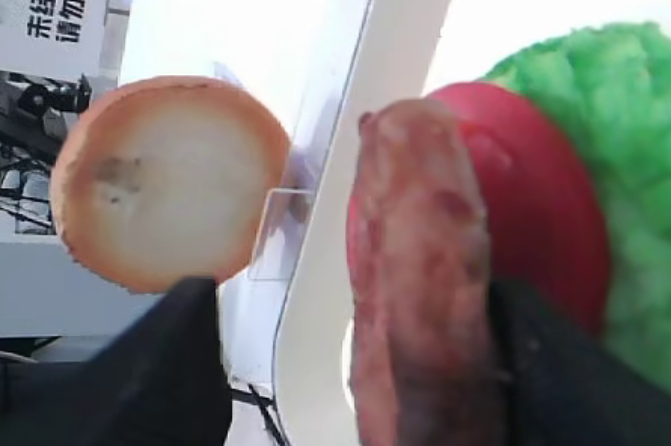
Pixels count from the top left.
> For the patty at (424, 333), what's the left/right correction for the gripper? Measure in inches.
0.4 to the right
